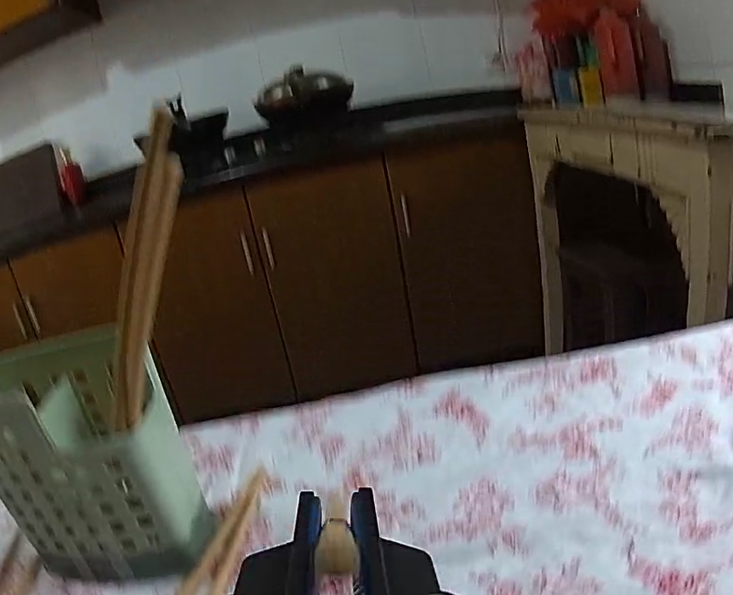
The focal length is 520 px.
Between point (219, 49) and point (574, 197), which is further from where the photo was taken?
point (219, 49)

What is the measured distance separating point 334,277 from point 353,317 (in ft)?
0.442

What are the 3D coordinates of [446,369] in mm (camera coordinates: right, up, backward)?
(252, -223, -1639)

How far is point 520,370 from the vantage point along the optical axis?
0.439m

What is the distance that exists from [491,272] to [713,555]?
1.344m

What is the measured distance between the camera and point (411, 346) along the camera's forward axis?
1.588m

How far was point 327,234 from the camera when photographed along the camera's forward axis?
1.439 meters

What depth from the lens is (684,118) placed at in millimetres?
655

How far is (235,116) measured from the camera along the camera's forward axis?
1.827 m

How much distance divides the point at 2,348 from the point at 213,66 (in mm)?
1232

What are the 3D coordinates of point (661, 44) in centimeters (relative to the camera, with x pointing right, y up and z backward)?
(106.7, 96.0, -153.5)

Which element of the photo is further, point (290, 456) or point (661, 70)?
point (661, 70)

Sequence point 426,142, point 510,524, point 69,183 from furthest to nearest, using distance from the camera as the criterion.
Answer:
point 69,183, point 426,142, point 510,524

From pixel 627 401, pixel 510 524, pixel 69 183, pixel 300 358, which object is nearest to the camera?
pixel 510 524

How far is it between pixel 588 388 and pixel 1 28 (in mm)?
1901

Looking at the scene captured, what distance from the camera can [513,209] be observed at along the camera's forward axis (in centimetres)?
147.0

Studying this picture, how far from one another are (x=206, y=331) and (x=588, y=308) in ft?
3.526

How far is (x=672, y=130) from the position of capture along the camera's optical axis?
68.9 cm

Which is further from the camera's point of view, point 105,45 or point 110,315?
point 105,45

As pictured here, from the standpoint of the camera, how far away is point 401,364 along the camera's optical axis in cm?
160.7

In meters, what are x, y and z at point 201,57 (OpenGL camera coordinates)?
(-0.588, 0.913, -1.743)

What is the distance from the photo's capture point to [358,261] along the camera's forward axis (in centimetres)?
147.6

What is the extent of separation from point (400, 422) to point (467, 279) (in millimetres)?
1178
